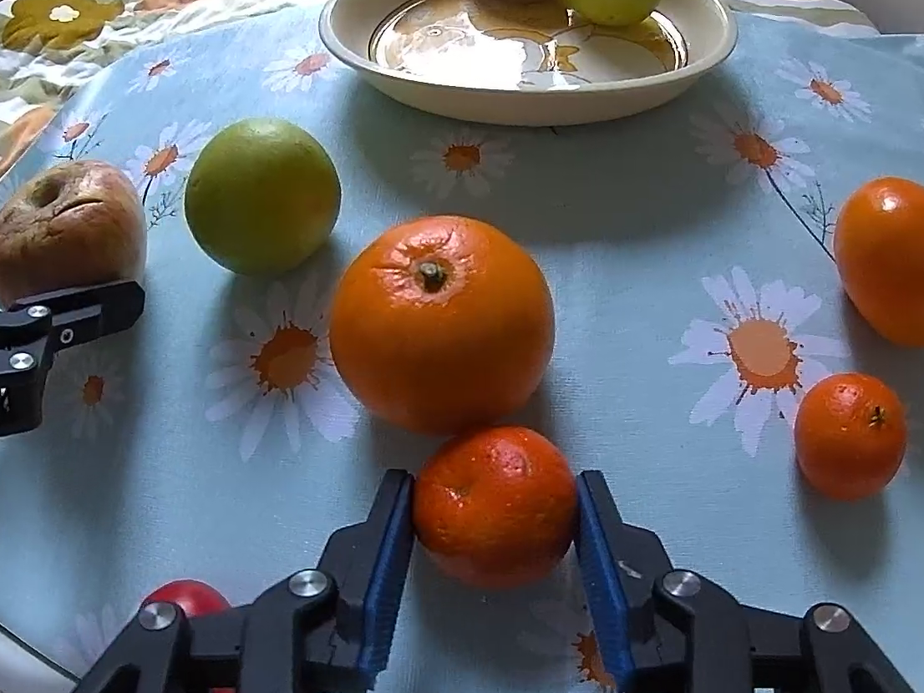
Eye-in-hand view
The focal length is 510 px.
Would the oval mandarin seen at (906, 260) have to shift right in the image to move horizontally toward the green apple? No.
If you swept your eyes down from the top edge of the picture, which of the large orange seen at (443, 322) or the little mandarin seen at (852, 435) would you come to first? The large orange.
Would 'it's to the left of the green apple' be a correct hint for locating the large orange seen at (443, 322) in this photo? No.
If your gaze crosses the photo side to side and lands on the large orange seen at (443, 322) earlier than the little mandarin seen at (852, 435), which edge is it heading toward, left or right? Right.
If x increases rightward in the image, is the image x of the small mandarin seen at (495, 506) minus the image x of the little mandarin seen at (852, 435) positive or negative? Negative.
If the oval mandarin seen at (906, 260) were knocked straight sideways toward the closer of the photo's left and right edges, which edge would it head for, right or left? Right.
